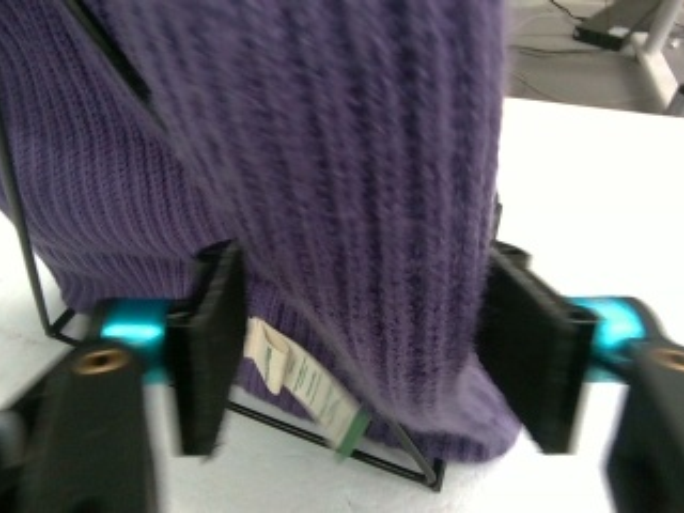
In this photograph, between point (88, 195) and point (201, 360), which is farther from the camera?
point (88, 195)

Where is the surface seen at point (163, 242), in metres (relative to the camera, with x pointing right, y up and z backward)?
(-0.060, 0.005, -0.152)

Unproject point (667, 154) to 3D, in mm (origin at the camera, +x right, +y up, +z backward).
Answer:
(199, 62, -299)

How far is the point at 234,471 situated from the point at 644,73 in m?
1.873

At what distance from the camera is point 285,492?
17.1 cm

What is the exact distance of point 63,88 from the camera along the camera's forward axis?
12.0cm

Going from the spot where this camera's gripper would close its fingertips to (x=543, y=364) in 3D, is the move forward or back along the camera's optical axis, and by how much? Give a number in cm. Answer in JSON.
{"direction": "back", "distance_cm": 3.6}

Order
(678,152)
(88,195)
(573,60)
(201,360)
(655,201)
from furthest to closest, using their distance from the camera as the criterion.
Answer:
(573,60) > (678,152) > (655,201) > (88,195) > (201,360)

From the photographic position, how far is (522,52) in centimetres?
178.7

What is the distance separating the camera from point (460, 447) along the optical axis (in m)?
0.172

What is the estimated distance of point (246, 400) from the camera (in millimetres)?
194

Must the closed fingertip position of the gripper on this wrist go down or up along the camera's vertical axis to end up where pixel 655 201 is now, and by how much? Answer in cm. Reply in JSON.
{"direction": "up", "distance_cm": 3.7}

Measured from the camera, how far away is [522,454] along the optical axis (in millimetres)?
179

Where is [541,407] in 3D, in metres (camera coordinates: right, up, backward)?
(0.032, -0.024, -0.078)

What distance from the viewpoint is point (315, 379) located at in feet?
0.552

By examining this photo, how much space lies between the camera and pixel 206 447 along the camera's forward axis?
0.252ft

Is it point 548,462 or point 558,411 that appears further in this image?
point 548,462

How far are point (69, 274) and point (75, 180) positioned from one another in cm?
7.4

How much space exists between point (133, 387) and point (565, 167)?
29.5 centimetres

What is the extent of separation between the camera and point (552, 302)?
7.8 centimetres

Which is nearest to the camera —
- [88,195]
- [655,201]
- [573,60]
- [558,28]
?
[88,195]

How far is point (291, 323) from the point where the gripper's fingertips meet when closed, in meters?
0.064

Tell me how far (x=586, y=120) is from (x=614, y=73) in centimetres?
157.3

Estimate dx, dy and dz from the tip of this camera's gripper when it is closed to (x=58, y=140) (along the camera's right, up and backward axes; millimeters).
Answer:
(-86, 42, -22)

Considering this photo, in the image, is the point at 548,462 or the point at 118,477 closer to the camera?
the point at 118,477

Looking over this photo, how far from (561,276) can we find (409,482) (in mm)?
127
